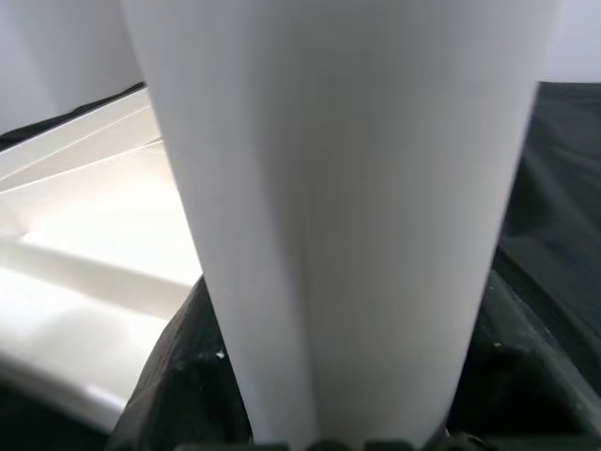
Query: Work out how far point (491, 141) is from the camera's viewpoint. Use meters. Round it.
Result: 0.05 meters
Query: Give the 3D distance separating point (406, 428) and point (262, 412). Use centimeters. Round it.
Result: 2 centimeters
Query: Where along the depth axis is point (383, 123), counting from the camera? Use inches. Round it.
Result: 2 inches
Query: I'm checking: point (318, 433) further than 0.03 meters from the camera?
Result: yes
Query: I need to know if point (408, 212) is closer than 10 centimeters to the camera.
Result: yes
